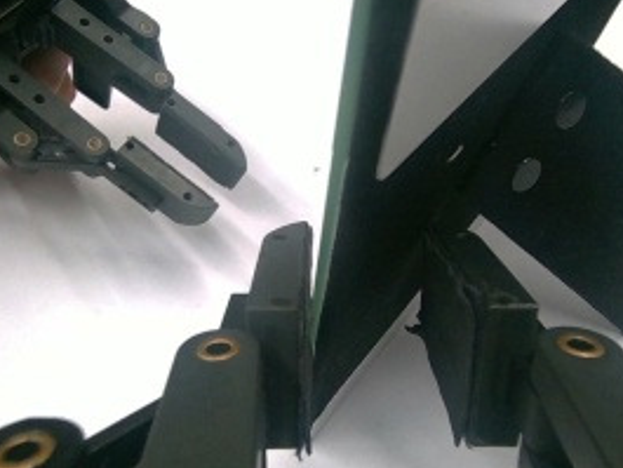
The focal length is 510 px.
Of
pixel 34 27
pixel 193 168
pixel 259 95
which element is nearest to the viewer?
pixel 34 27

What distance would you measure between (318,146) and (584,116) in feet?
0.491

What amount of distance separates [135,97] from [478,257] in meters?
0.169

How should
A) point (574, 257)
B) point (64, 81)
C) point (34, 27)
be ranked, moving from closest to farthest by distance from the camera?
point (574, 257)
point (34, 27)
point (64, 81)

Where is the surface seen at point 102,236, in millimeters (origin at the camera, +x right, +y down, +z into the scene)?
(-97, 1, 240)

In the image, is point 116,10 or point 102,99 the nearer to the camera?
point 116,10

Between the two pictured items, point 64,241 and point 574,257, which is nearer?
point 574,257

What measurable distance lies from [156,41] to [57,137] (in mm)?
59

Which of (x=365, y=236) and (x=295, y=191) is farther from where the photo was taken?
(x=295, y=191)

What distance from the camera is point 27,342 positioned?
204 millimetres

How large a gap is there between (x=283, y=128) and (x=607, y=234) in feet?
0.573

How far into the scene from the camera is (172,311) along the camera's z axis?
0.206 m

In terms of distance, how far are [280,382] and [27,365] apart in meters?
0.163

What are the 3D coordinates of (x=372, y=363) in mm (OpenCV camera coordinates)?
(22, 46, 180)

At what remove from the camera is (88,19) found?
19.2cm

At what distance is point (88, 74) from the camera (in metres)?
0.212

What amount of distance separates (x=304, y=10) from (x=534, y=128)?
280 millimetres

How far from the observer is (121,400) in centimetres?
18.2

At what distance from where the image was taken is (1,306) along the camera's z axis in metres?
0.217

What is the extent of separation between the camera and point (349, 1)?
380 mm

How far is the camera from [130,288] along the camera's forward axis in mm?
217

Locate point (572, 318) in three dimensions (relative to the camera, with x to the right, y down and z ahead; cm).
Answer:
(9.6, 3.1, 18.4)

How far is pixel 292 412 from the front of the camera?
0.245ft
